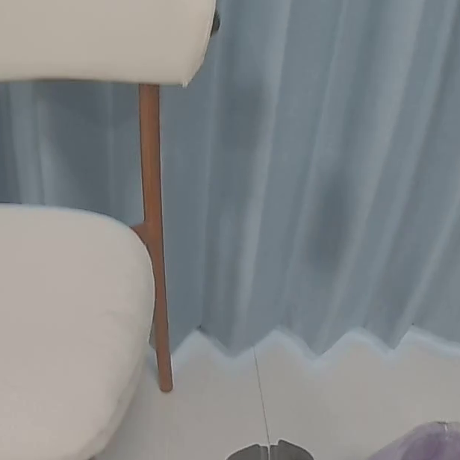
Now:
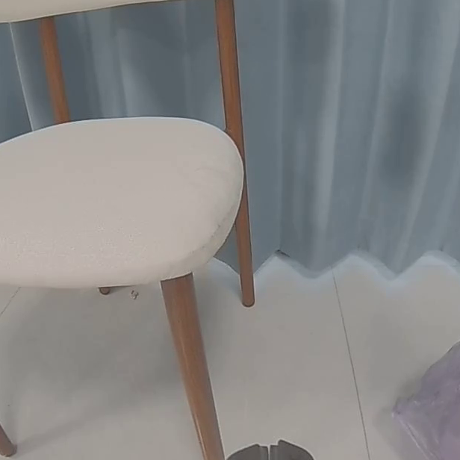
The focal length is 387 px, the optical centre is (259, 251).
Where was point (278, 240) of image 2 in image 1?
[199, 316]
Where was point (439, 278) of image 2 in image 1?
[362, 355]
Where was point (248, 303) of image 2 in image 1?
[165, 389]
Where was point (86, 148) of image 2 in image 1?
out of view
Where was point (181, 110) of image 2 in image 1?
[101, 193]
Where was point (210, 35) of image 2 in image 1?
[134, 118]
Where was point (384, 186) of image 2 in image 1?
[310, 270]
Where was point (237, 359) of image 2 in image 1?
[153, 452]
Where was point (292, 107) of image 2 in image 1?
[218, 188]
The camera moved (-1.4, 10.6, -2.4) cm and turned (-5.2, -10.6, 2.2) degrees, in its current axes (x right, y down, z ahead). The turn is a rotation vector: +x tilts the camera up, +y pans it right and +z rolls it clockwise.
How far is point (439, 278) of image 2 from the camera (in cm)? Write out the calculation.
Same point in image 1: (362, 355)
Lens distortion: too large to triangulate
Depth ≈ 93.0 cm
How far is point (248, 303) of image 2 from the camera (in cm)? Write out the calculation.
Same point in image 1: (165, 389)
Lens distortion: too large to triangulate
Depth ≈ 84.9 cm
